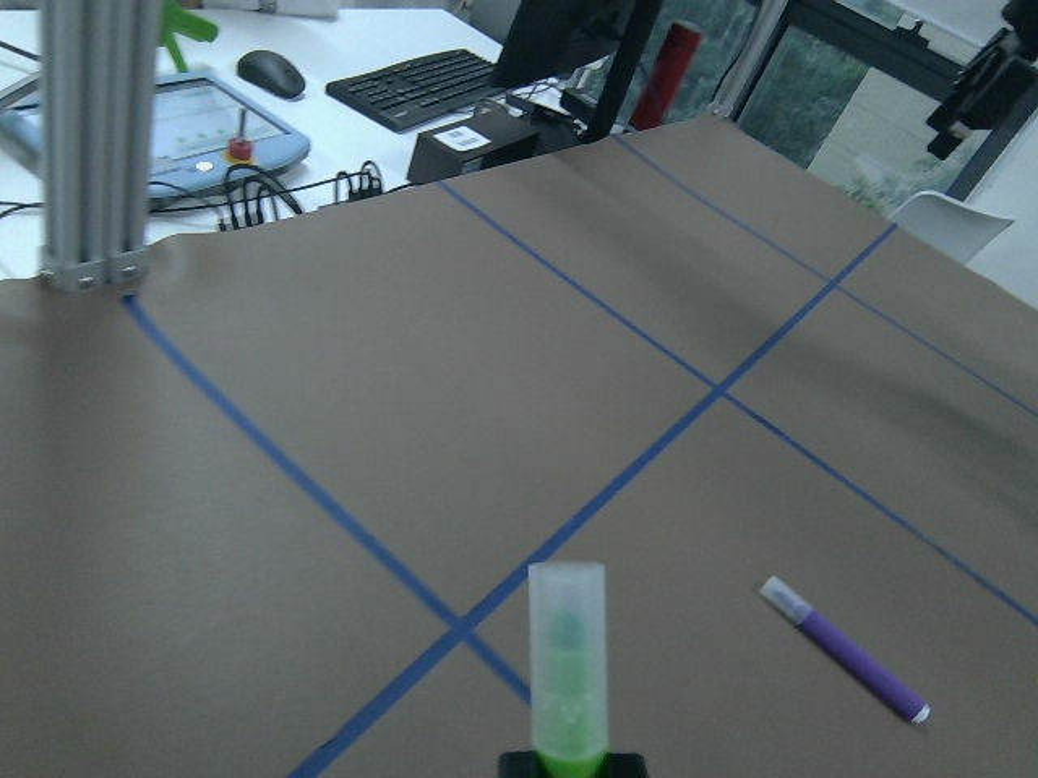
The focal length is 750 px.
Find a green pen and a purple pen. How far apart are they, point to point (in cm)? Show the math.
Green pen: pixel (568, 590), depth ≈ 17.4 cm
Purple pen: pixel (905, 704), depth ≈ 51.5 cm
Gap in the image plane ≈ 30.5 cm
Depth gap = 51.5 - 17.4 = 34.1 cm
Distance = √(gap in the image plane² + depth gap²) = √(30.5² + 34.1²) = 45.7 cm
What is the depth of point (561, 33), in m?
1.100
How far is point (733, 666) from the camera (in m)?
0.498
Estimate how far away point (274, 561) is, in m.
0.442
